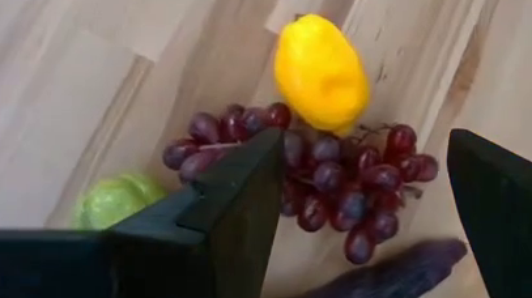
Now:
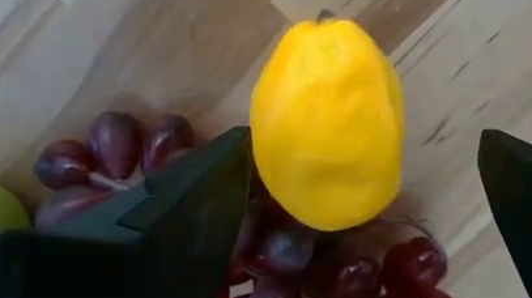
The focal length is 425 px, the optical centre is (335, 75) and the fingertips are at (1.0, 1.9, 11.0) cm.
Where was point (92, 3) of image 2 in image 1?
[169, 58]
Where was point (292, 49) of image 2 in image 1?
[290, 33]
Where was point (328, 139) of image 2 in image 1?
[326, 65]
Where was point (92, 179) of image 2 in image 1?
[201, 149]
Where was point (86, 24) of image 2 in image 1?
[169, 70]
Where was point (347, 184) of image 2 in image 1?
[343, 85]
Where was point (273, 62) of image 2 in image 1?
[280, 49]
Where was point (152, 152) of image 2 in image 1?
[231, 126]
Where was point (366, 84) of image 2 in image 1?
[333, 37]
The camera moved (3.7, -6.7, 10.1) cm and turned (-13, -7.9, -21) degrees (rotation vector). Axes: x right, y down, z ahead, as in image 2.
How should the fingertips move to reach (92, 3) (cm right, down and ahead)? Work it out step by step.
Same point in image 1: (169, 58)
Lens distortion: small
Without the rotation = (169, 58) rotated by (13, 7.9, 21) degrees = (261, -86)
Parallax in x = 261 − 92 = 169 px
Pixels from centre = 261 − 335 = -74 px
Depth = (focal length × move right − pixels from centre × move ahead) / parallax = (425 × 3.7 − (-74) × 10.1) / 169 = (1572.5 − (-747.4)) / 169 = 2319.9 / 169 = 13.7 cm
Right of the camera = (x − centre x) × depth / focal length = (92 − 335) × 13.7 / 425 = -7.8 cm
Down from the camera = (y − centre y) × depth / focal length = (3 − 75) × 13.7 / 425 = -2.3 cm
From the fingertips = (right, down, depth) − fingertips = (-7.8, -2.3, 13.7) − (1.0, 1.9, 11.0) = (-8.8, -4.2, 2.7) cm
Between the fingers? no
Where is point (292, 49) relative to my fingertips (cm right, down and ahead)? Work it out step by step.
Same point in image 1: (290, 33)
Lens distortion: small
Without the rotation = (290, 33) rotated by (13, 7.9, 21) degrees = (384, -69)
Parallax in y = -69 − 49 = -118 px
Pixels from centre = -69 − 75 = -144 px
Depth = (focal length × move down − pixels from centre × move ahead) / parallax = (425 × (-6.7) − (-144) × 10.1) / (-118) = (-2847.5 − (-1454.4)) / (-118) = -1393.1 / (-118) = 11.8 cm
Right of the camera = (x − centre x) × depth / focal length = (292 − 335) × 11.8 / 425 = -1.2 cm
Down from the camera = (y − centre y) × depth / focal length = (49 − 75) × 11.8 / 425 = -0.7 cm
From the fingertips = (right, down, depth) − fingertips = (-1.2, -0.7, 11.8) − (1.0, 1.9, 11.0) = (-2.2, -2.6, 0.8) cm
Between the fingers? no
